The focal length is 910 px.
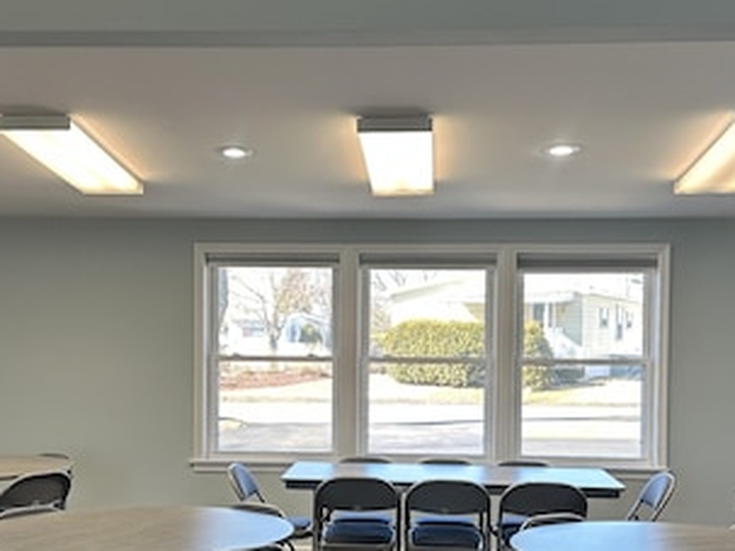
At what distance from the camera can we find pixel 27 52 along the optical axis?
353cm

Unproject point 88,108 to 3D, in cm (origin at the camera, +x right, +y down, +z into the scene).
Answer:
(-123, -73, 413)

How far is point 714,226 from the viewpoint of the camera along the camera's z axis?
6227 mm

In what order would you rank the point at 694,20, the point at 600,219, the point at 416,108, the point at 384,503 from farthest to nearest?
the point at 600,219, the point at 384,503, the point at 416,108, the point at 694,20

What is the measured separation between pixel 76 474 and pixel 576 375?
3.56 metres

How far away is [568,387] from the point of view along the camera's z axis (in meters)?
6.33

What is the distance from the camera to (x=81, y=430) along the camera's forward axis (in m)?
6.27

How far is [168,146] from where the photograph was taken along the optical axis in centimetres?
470

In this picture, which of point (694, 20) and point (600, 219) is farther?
point (600, 219)

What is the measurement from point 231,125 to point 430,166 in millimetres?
1008

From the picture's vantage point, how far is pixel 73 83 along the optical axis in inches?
150

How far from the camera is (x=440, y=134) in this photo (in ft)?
14.6

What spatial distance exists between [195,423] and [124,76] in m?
3.10

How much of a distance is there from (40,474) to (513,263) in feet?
11.0

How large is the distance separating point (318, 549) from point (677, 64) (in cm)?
313

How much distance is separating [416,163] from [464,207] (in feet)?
4.60

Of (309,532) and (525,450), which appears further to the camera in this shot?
(525,450)

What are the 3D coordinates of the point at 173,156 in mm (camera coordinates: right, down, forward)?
(-1017, -606, 4861)

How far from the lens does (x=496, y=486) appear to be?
16.3 feet

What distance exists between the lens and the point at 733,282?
6.17 metres

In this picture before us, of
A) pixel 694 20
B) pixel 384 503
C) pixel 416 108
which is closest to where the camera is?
pixel 694 20

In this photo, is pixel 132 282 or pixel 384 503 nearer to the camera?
pixel 384 503

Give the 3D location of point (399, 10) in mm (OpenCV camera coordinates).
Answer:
(84, -704, 2572)
